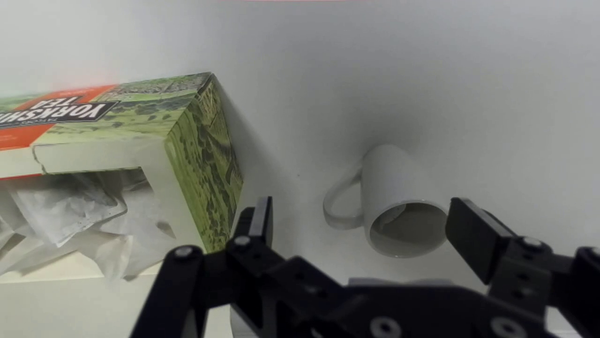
Input: Ignoring the half of the frame that the white mug is in, which half remains to look at, left or right?
A) right
B) left
Output: B
Input: Is the white mug closer to the right or left edge of the photo?
A) right
B) left
Output: A
